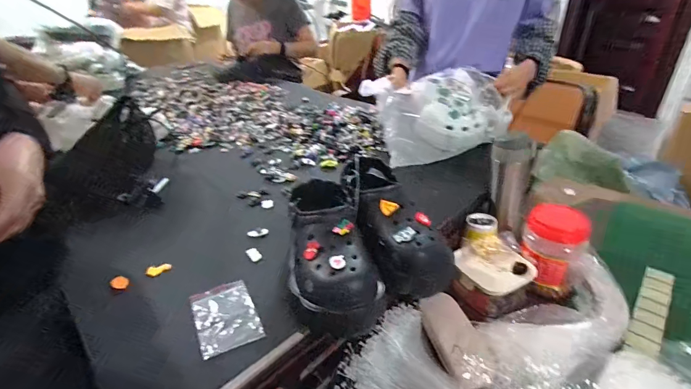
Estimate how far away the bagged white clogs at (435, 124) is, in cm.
85.1
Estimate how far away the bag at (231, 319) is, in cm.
46.7
